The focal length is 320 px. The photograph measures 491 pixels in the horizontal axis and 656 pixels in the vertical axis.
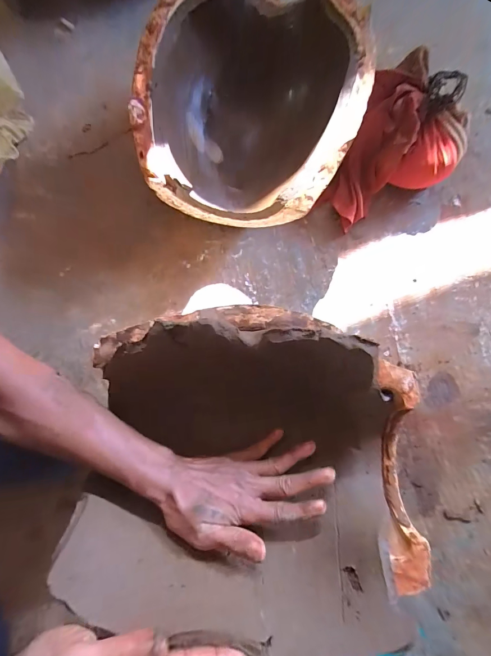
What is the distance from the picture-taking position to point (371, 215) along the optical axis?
50.9 cm

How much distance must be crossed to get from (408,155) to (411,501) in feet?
1.608

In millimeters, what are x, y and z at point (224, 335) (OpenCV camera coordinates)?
(-20, 7, 313)

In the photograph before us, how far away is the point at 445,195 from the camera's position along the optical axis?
0.516m

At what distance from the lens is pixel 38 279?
1.633ft

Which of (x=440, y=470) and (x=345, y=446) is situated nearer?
(x=345, y=446)

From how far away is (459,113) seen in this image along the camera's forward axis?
18.04 inches

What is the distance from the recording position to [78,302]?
1.609ft

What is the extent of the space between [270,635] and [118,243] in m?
0.540

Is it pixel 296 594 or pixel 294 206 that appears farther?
pixel 294 206

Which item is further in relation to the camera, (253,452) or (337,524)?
(253,452)

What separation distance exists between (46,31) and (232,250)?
512 mm

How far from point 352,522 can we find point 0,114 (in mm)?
715

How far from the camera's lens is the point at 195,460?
37.0cm

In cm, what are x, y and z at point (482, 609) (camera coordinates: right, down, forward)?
(31.2, 37.0, 42.0)

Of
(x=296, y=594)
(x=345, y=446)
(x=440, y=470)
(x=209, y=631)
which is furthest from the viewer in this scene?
(x=440, y=470)

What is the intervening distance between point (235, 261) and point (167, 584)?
1.317ft

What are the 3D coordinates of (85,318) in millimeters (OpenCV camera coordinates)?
(-244, -15, 486)

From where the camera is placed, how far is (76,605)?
0.261m

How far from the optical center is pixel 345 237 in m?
0.507

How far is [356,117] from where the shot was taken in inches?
15.08

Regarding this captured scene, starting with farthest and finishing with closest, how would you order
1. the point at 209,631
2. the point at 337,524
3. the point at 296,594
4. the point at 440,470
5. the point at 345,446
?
the point at 440,470, the point at 345,446, the point at 337,524, the point at 296,594, the point at 209,631

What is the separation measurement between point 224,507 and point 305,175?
1.278ft
